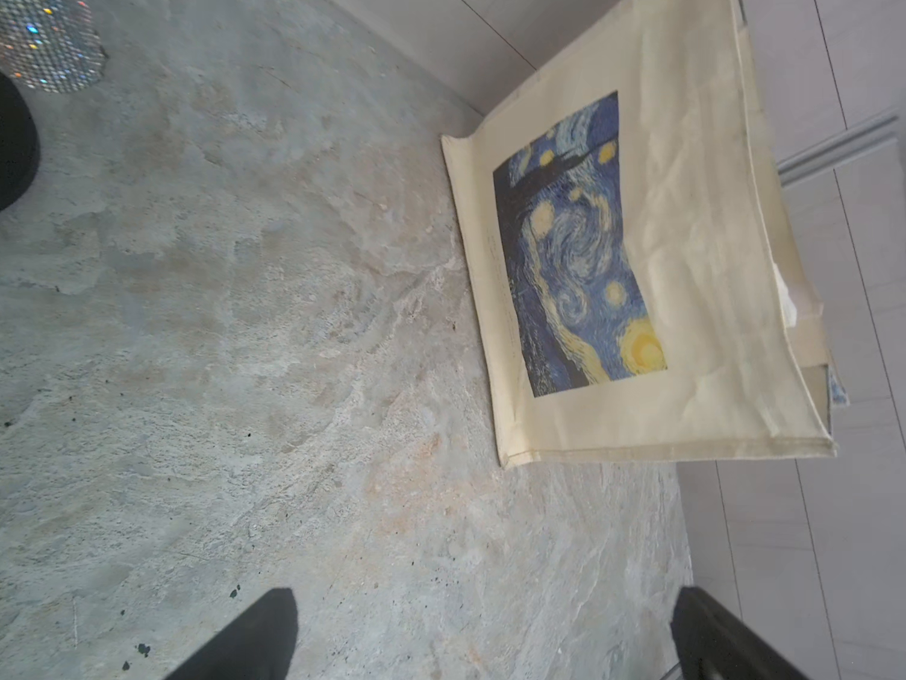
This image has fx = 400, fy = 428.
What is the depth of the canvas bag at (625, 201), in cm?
30.5
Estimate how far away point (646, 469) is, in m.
0.646
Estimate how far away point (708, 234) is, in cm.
25.8
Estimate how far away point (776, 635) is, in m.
0.653
